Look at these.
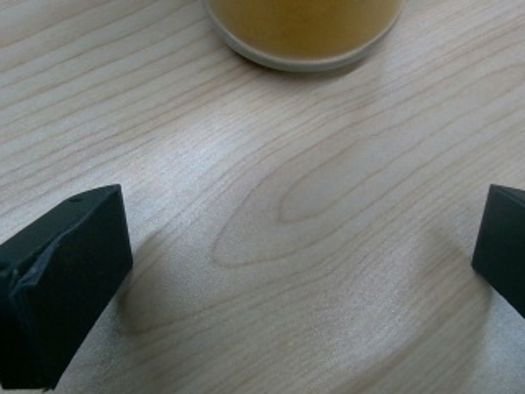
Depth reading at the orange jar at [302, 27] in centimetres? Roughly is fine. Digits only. 15
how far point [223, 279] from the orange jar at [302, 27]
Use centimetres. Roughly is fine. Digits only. 11
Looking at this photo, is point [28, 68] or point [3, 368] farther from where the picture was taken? point [28, 68]
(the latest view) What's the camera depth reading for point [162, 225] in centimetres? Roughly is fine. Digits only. 13
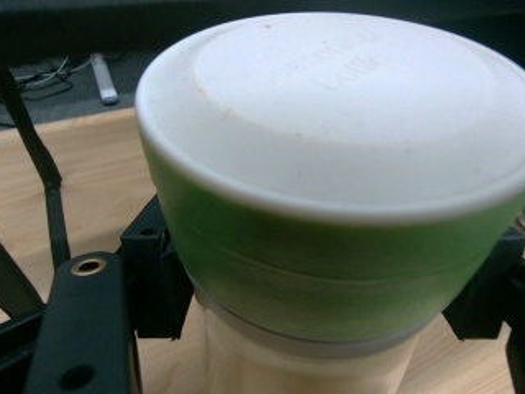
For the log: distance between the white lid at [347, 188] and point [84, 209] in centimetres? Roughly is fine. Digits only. 31
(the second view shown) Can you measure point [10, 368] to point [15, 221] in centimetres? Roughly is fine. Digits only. 28
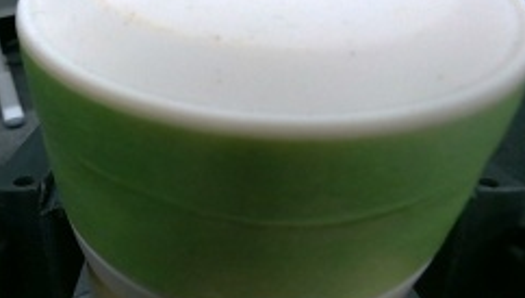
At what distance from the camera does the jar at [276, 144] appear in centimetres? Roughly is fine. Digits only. 5
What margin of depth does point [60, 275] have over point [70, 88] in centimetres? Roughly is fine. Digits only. 3
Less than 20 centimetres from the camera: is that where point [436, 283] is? yes
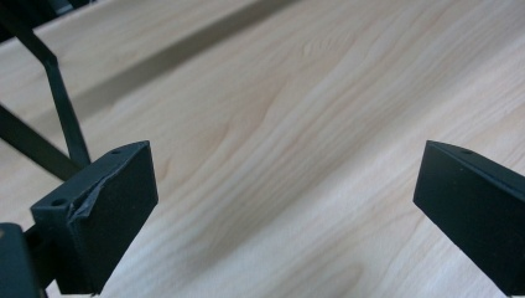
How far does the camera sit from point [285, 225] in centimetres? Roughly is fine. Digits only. 16
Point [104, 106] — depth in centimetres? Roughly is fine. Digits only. 25
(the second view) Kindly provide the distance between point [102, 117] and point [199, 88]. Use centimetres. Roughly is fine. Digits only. 41
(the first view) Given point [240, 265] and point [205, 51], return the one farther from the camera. point [205, 51]
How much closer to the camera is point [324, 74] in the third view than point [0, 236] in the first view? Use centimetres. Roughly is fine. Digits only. 7
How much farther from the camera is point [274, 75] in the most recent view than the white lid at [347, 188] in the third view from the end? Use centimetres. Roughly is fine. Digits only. 20
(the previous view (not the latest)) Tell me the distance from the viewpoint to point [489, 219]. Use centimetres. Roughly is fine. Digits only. 8
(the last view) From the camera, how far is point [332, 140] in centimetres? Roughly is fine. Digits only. 19
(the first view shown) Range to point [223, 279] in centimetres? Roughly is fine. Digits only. 12
